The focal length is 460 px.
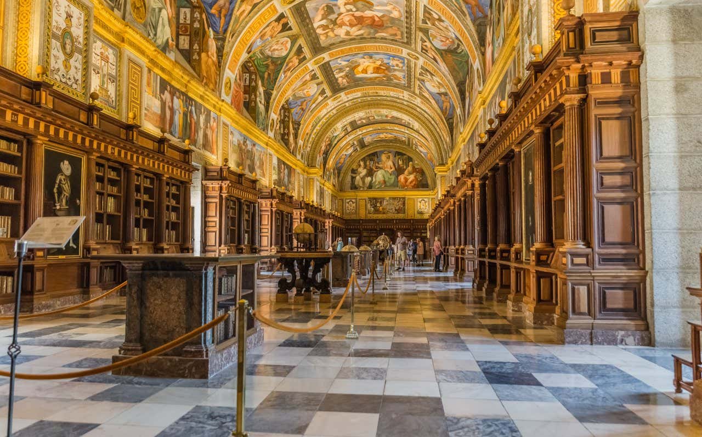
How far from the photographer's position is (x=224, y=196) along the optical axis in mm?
16875

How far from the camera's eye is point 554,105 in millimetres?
6598

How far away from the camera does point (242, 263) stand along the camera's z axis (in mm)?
5336

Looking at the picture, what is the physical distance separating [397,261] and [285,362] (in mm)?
23010

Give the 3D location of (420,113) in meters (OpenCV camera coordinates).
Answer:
(4.75, -7.16, 31.47)

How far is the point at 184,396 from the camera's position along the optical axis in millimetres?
3730

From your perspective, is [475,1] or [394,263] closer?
[475,1]

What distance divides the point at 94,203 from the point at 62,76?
107 inches

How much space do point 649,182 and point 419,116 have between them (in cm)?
2696

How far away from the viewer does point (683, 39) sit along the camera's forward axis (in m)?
5.73

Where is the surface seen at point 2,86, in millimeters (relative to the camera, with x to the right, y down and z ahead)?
(-5852, -2215, 7715)

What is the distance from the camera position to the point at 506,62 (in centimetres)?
1238

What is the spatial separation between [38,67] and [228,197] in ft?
31.0

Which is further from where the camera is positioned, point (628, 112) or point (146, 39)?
point (146, 39)

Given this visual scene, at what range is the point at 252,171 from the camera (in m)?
22.0

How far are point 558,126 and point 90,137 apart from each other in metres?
9.20

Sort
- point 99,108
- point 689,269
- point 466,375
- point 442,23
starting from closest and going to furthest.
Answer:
point 466,375 < point 689,269 < point 99,108 < point 442,23

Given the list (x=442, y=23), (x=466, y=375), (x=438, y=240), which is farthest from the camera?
(x=438, y=240)

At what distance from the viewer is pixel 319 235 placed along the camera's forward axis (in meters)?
34.8

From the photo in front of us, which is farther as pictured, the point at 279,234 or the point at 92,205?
the point at 279,234

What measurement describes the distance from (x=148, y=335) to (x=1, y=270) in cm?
510

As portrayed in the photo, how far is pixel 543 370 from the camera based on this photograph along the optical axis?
4543 mm

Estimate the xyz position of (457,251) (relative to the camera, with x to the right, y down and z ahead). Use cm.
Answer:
(457, 140, 1978)
